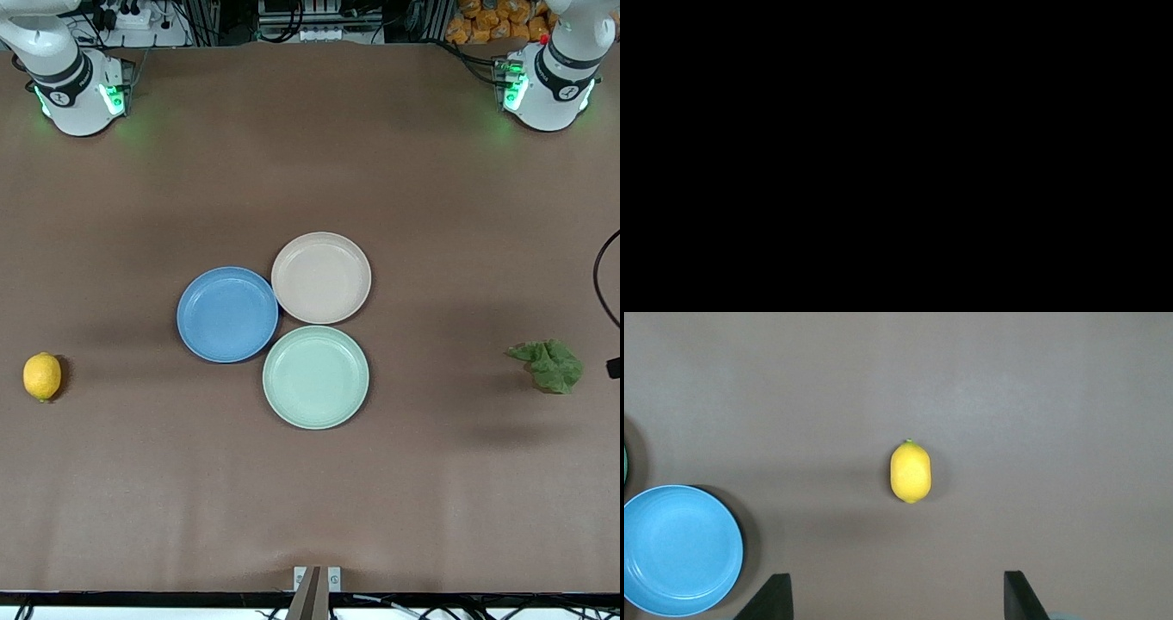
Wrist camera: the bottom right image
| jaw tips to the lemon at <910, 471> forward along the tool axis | 33.9cm |
